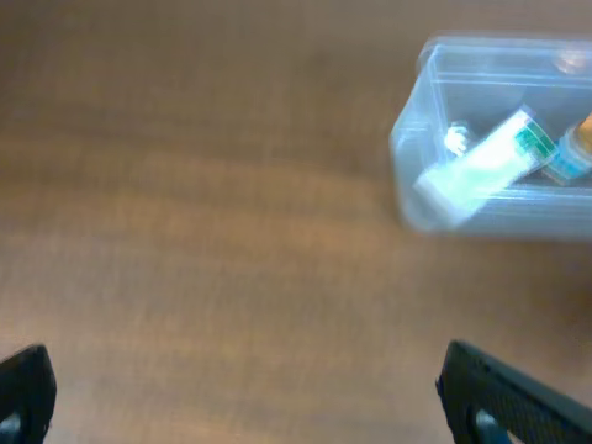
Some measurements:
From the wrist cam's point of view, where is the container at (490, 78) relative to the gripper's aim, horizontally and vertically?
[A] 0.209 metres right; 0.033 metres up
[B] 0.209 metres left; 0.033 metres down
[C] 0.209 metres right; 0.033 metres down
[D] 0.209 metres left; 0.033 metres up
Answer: [A] 0.209 metres right; 0.033 metres up
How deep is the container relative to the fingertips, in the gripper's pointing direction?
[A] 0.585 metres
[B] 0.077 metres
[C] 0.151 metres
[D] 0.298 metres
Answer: [D] 0.298 metres
